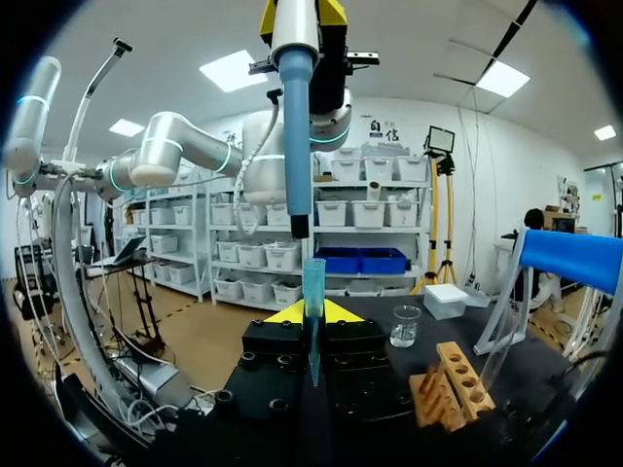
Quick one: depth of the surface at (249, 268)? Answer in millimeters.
I'd say 2013 mm.

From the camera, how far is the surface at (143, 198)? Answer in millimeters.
Approximately 2510 mm.

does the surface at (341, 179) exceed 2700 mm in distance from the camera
nope

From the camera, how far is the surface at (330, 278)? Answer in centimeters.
The surface at (330, 278) sits about 215.0 cm away.

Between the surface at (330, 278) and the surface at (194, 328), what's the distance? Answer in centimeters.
152.5 cm or so.

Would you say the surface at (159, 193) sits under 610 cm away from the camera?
yep

